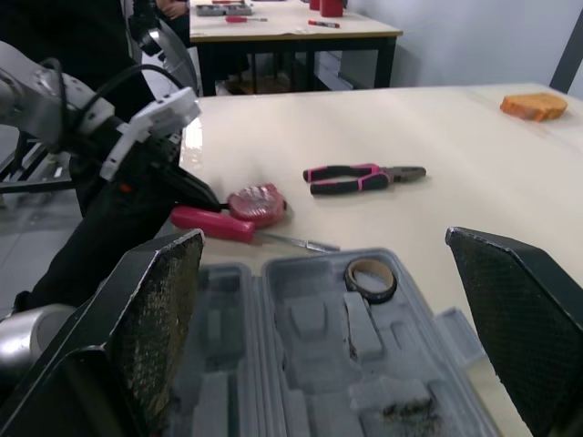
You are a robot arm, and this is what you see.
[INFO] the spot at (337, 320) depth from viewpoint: 10.4 in
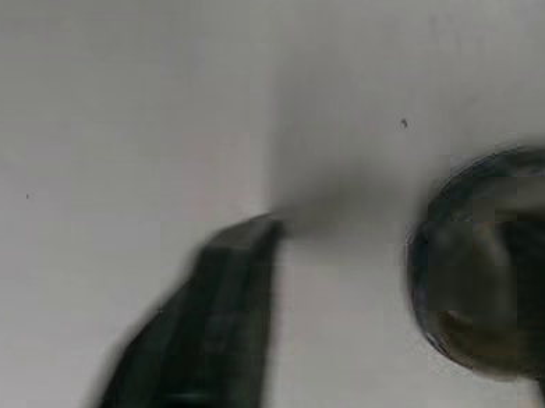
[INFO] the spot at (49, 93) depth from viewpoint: 3.9 in
